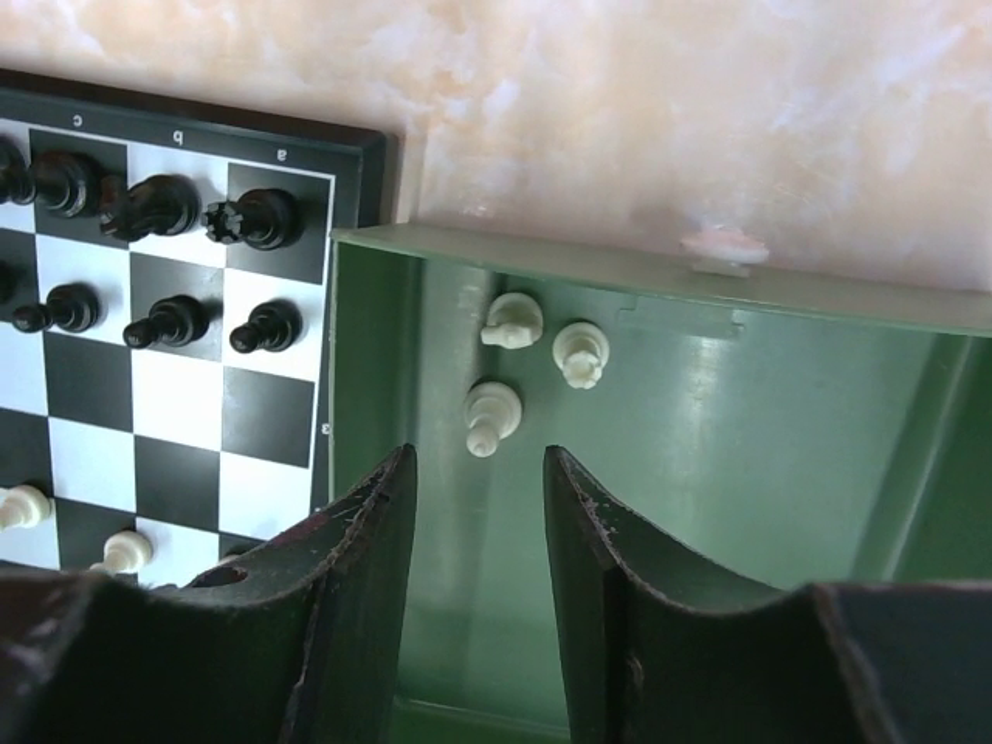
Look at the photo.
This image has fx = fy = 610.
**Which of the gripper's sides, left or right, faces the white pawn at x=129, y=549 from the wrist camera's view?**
left

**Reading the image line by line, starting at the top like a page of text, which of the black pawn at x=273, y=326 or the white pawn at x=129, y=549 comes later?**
the white pawn

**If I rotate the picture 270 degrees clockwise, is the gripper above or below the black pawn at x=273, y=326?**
above

